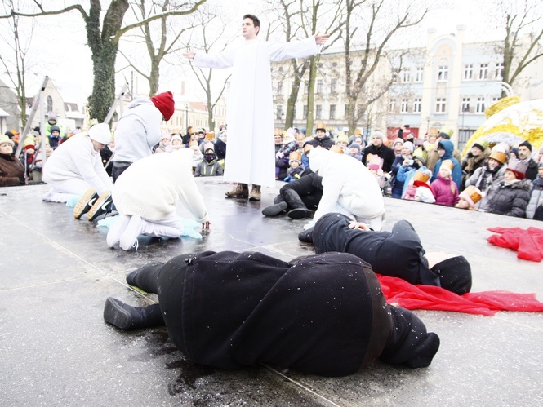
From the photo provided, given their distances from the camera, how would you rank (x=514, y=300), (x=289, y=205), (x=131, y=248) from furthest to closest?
(x=289, y=205) > (x=131, y=248) > (x=514, y=300)

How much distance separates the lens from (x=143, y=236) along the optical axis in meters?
4.40

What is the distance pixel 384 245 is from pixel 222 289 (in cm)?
166

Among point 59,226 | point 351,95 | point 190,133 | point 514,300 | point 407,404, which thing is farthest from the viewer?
point 351,95

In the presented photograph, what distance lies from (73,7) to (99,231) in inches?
564

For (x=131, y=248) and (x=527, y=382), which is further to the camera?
(x=131, y=248)

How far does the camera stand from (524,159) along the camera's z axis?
7.73m

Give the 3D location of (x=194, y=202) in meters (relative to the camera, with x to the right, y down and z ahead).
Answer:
(-0.76, -0.01, 4.46)

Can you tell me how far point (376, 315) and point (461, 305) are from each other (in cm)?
126

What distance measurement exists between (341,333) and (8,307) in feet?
6.28

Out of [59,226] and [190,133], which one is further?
[190,133]

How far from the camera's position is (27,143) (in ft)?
35.1

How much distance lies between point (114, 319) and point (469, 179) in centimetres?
766

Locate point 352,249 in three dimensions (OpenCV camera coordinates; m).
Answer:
(0.60, 0.35, 3.35)

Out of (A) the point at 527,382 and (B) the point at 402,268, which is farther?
(B) the point at 402,268

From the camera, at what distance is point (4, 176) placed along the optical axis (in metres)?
8.12

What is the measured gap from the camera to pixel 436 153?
9.47 metres

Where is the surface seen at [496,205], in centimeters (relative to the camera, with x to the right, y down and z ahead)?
(342, 4, 687)

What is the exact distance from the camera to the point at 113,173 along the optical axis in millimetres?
5975

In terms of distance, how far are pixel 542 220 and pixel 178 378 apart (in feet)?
20.2

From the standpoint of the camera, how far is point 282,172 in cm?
1087

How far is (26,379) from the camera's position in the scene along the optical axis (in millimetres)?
1823

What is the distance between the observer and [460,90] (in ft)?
156
